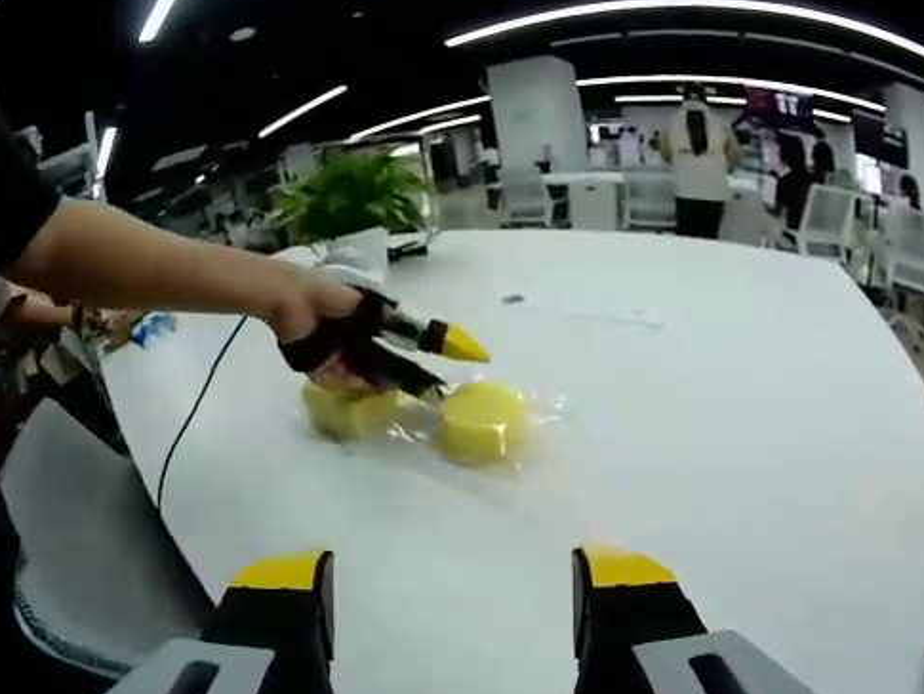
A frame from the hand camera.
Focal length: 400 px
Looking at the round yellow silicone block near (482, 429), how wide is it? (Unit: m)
approximately 0.072 m
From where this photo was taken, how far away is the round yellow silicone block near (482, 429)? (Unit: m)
approximately 0.331 m
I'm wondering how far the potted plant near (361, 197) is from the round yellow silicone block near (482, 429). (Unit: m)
approximately 0.694 m
